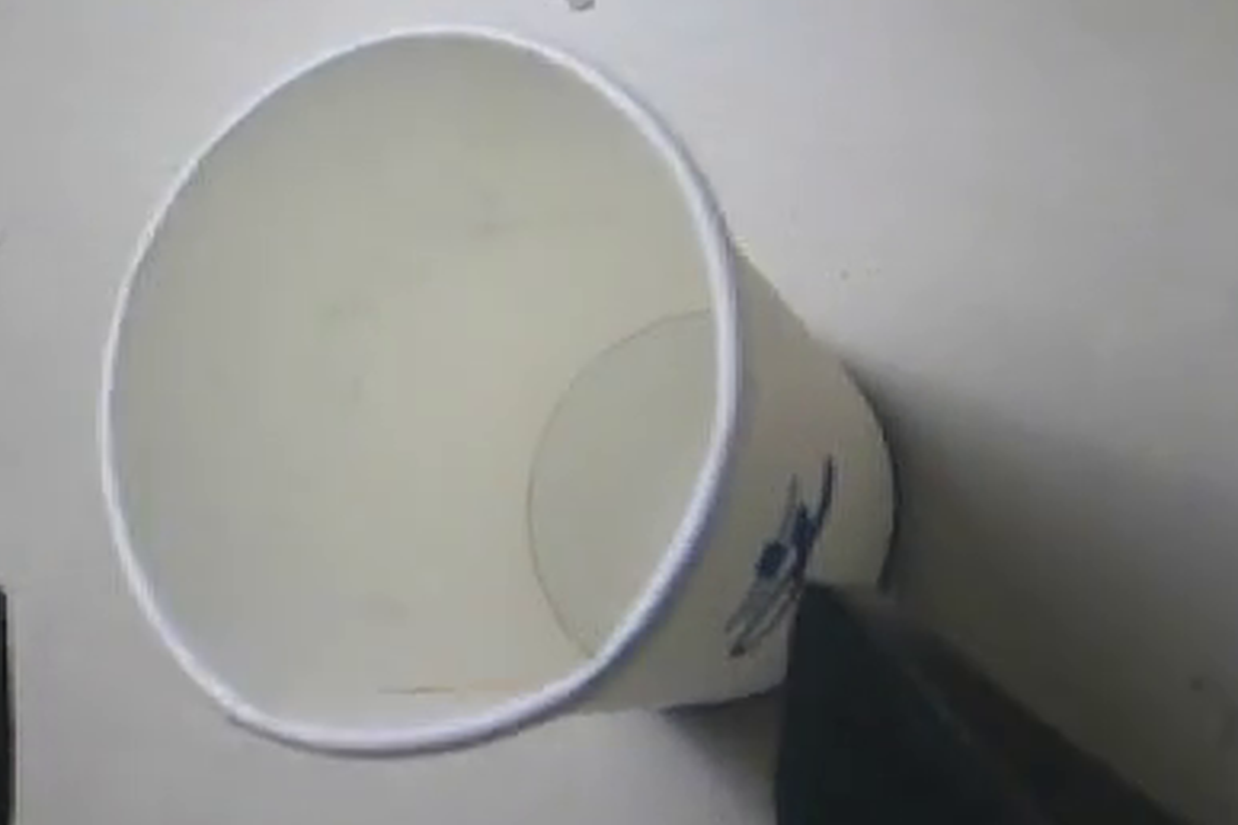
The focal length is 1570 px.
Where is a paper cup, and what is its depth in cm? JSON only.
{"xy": [475, 449], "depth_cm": 23.2}
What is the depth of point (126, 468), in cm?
17.2
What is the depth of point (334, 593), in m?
0.18
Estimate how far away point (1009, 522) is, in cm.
20.1
